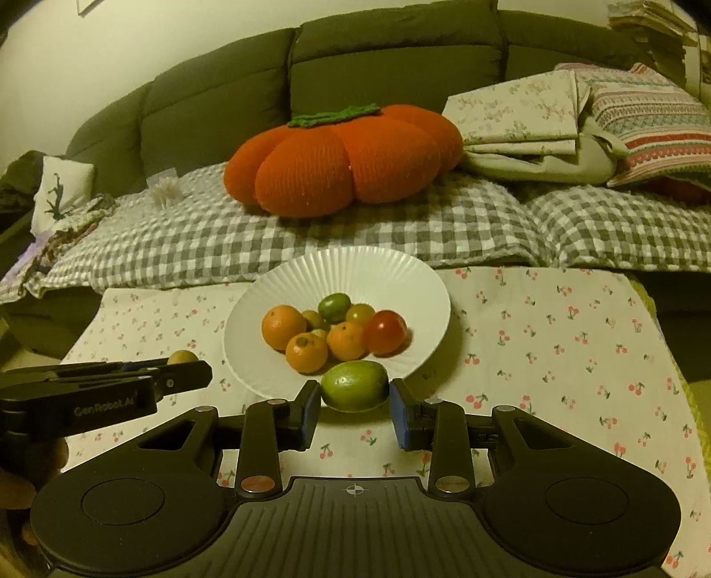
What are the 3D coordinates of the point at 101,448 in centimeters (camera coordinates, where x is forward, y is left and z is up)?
(24.6, 26.3, -14.5)

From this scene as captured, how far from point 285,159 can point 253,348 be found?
0.228 m

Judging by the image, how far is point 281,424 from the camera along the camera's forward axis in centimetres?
9.4

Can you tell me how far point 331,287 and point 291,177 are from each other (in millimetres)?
138

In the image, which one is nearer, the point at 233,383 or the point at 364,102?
the point at 233,383

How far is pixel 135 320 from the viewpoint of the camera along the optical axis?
0.409 meters

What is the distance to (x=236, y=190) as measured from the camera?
0.416 meters

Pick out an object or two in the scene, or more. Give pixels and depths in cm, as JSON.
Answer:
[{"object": "oval green fruit", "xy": [355, 385], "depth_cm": 13.3}, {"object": "red tomato", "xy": [385, 332], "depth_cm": 25.9}, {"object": "checked blanket", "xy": [355, 230], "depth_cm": 40.1}, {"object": "pumpkin cushion", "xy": [341, 157], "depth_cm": 35.6}]

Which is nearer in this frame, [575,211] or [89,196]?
[575,211]

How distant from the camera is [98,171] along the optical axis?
2.871 feet

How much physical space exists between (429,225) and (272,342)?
22.9 centimetres

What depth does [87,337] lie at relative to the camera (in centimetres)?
40.1

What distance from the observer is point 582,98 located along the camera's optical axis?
38.1cm

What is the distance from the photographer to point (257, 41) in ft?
2.407

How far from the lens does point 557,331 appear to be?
27.6 cm

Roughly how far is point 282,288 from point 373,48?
2.380ft

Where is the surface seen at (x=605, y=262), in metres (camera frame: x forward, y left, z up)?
(0.313, -0.298, 0.054)

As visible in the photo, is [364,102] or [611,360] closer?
[611,360]
